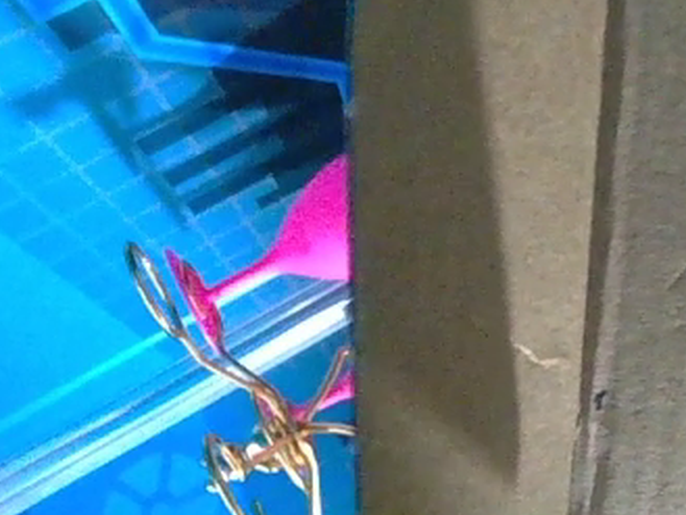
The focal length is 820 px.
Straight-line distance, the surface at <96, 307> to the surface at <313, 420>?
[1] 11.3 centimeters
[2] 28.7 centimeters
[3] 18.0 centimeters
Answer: [2]
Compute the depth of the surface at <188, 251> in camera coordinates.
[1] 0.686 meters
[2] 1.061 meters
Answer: [1]
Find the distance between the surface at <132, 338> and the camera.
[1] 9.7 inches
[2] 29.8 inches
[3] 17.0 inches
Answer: [2]
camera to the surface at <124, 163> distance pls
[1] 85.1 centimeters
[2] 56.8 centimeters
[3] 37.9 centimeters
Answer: [2]
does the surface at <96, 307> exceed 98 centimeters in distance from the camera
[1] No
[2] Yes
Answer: [1]
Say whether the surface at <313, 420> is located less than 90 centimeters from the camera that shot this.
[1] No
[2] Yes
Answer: [2]
